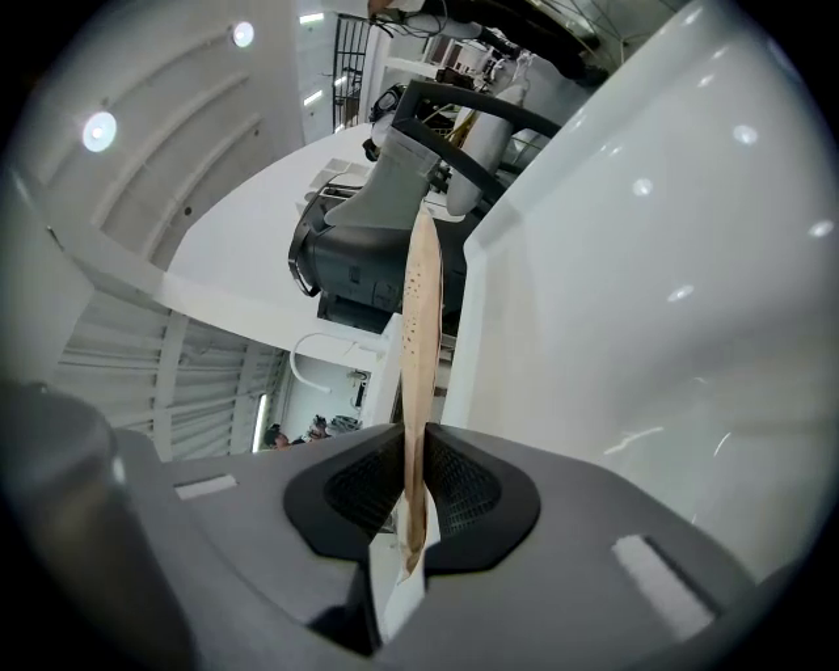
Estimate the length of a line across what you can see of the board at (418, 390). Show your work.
True span ≈ 1.7 cm
Endpoints: (401, 389), (434, 391)
Span in the image = sqrt((434 - 401)^2 + (391 - 389)^2) = 33 px
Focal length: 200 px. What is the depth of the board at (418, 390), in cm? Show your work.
Distance = focal length * true span / span in the image = 200 * 1.7 / 33 = 10.3 cm
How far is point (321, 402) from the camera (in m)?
3.73
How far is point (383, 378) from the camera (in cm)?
50.3
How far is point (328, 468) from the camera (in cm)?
6.0
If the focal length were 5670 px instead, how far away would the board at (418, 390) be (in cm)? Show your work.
Distance = focal length * true span / span in the image = 5670 * 1.7 / 33 = 292.1 cm
